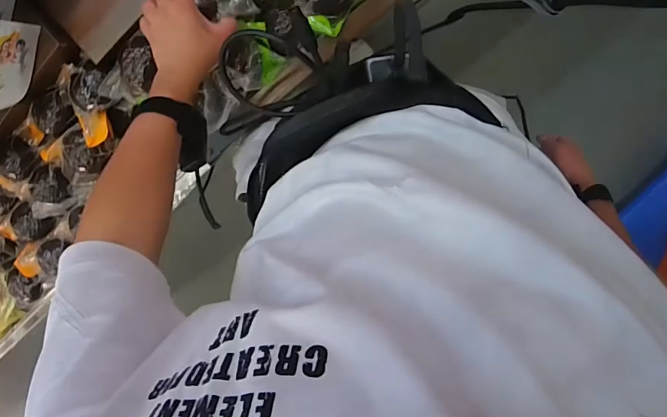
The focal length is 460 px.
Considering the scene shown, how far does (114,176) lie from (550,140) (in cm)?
57.2

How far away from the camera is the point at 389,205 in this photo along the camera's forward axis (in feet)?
0.880

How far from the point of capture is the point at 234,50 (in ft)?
1.946

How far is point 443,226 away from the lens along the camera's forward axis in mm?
243

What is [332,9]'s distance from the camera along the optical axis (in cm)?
59.9

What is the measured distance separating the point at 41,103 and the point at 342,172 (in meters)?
0.571

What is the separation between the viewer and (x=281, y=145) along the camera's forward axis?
0.360 metres

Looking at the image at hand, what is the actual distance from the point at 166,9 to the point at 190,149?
6.76 inches

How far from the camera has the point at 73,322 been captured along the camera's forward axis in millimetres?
267

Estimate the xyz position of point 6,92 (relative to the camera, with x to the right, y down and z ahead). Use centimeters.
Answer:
(-44.1, -16.5, 50.6)

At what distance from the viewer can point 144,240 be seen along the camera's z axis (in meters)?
0.369

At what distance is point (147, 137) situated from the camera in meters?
0.404

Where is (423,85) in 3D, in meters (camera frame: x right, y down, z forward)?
(0.078, -0.100, 0.372)

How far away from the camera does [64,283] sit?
29.7 cm

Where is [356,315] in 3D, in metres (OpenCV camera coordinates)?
(0.011, 0.049, 0.209)
